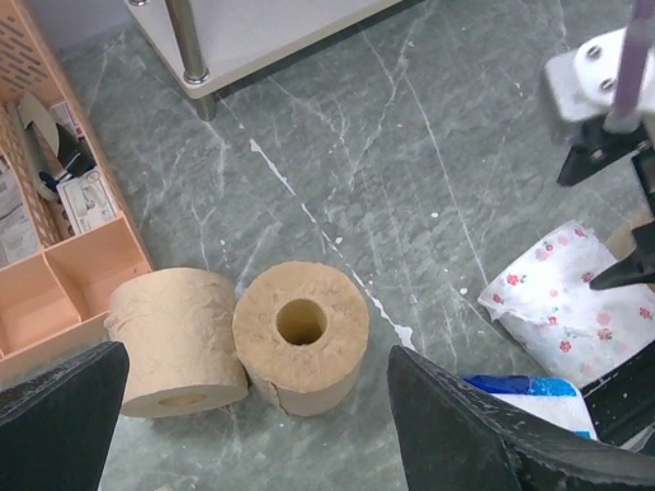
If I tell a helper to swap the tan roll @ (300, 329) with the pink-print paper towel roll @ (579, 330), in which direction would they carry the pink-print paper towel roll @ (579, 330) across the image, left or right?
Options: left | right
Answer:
left
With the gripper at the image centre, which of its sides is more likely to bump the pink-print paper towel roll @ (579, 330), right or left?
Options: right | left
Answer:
right
